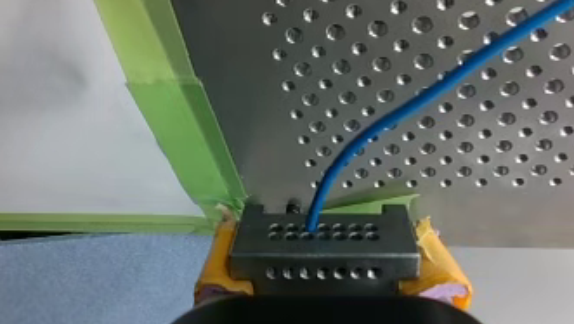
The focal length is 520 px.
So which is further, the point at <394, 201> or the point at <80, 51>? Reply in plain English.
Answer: the point at <394, 201>
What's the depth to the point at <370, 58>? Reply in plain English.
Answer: 10.1 inches or so.
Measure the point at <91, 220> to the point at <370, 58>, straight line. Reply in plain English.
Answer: They're about 11.0 inches apart.
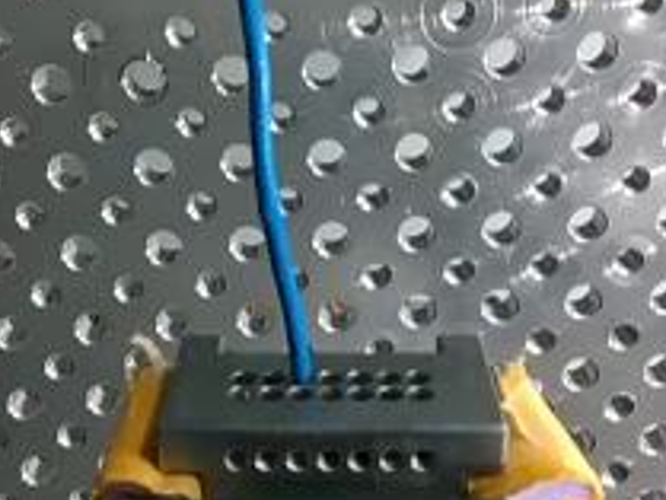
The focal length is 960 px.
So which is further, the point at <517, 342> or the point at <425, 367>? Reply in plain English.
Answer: the point at <517, 342>
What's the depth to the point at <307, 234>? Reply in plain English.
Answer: 8.9 inches or so.
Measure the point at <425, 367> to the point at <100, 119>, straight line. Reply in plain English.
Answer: They're about 4.9 inches apart.
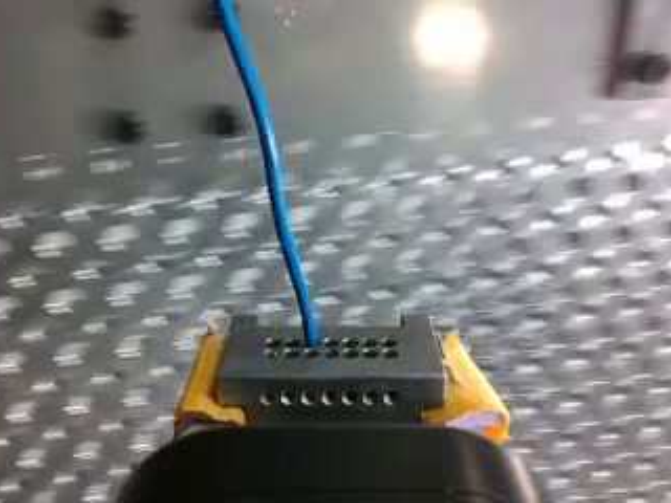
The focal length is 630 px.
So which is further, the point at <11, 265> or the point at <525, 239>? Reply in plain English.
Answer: the point at <525, 239>
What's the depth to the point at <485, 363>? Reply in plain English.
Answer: 9.8 inches or so.
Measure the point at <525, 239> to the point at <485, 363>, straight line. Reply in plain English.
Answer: They're about 2.1 inches apart.
